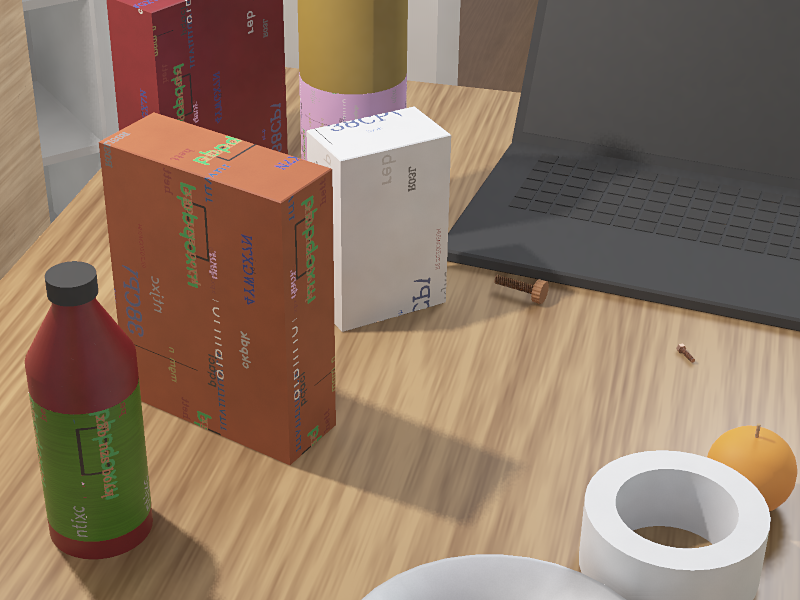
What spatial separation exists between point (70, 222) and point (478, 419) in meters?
0.449

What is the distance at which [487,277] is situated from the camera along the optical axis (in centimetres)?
125.1

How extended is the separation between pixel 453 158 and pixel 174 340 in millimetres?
474

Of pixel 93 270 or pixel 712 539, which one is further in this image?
pixel 712 539

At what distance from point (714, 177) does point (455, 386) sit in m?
0.405

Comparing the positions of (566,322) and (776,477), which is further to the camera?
(566,322)

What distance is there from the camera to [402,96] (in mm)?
1217

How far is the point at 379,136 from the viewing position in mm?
1131

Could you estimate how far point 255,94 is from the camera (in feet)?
4.442

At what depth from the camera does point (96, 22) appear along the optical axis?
213.9 centimetres

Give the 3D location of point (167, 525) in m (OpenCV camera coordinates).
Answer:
(-0.153, 0.148, 0.982)

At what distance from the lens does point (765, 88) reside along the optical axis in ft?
4.499

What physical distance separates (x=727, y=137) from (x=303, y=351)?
0.559m

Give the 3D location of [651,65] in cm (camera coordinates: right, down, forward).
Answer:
(23.6, -22.0, 140.2)

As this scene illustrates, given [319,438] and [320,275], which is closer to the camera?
[320,275]

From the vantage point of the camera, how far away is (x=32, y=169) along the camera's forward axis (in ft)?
5.727

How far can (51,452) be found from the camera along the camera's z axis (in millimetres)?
914

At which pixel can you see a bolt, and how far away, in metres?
(534, 290), 1.207 metres
